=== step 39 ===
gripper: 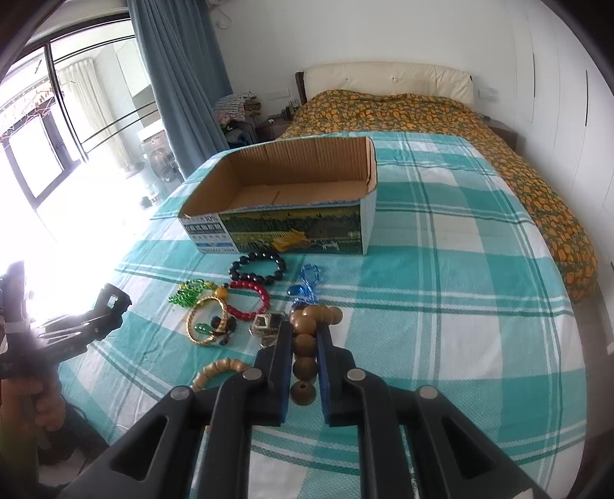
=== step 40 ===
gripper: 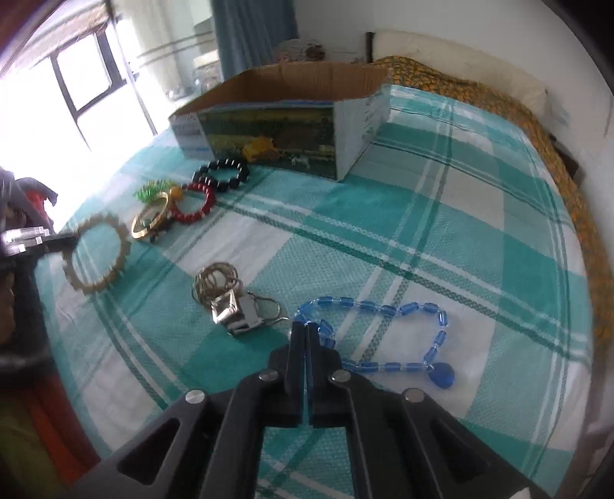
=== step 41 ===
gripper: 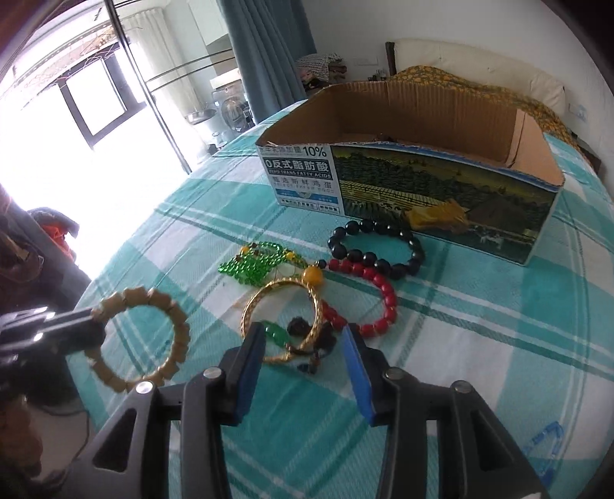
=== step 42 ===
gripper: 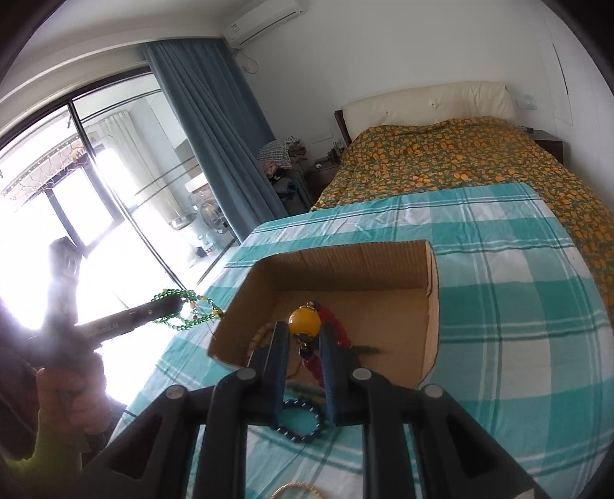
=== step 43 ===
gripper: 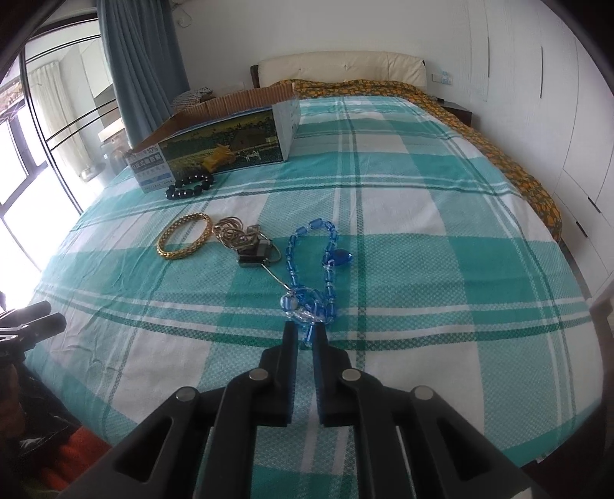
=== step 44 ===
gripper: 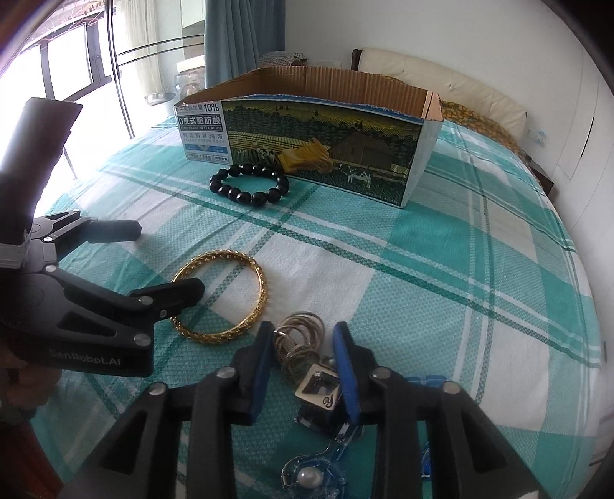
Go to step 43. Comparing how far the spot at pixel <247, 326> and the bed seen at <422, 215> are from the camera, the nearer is the spot at pixel <247, 326>.
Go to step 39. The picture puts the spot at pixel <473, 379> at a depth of 0.164m.
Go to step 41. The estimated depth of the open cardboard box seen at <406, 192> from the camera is 0.166m.
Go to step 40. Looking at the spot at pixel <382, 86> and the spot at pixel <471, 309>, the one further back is the spot at pixel <382, 86>.
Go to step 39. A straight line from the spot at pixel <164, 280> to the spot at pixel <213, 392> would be 0.353m long.
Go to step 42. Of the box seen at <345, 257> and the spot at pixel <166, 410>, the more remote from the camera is the box seen at <345, 257>.
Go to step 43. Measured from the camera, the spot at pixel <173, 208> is 0.279m away.
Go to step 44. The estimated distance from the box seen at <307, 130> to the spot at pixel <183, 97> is 2.691m.
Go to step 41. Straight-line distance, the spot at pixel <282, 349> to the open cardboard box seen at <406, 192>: 0.152m.
